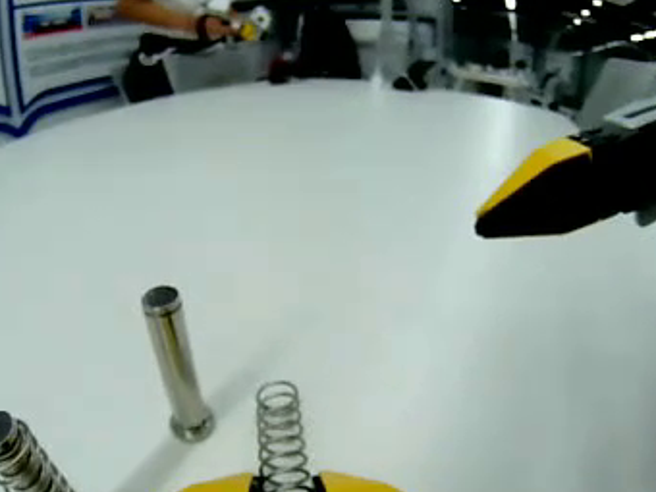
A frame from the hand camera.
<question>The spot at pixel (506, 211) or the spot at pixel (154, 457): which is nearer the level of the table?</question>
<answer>the spot at pixel (154, 457)</answer>
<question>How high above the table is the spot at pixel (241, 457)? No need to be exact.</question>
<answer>0 mm</answer>
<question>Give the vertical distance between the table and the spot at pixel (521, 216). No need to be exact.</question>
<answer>77 mm</answer>
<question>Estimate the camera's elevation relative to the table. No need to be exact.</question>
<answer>121 mm</answer>
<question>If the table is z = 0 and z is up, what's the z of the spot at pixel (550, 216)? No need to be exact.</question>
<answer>78 mm</answer>
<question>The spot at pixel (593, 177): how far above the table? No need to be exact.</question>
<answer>93 mm</answer>
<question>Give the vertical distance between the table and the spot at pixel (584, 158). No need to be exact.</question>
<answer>99 mm</answer>
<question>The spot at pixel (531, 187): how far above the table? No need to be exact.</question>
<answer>86 mm</answer>
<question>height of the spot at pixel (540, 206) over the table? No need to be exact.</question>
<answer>81 mm</answer>
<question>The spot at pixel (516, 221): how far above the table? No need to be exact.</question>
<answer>75 mm</answer>
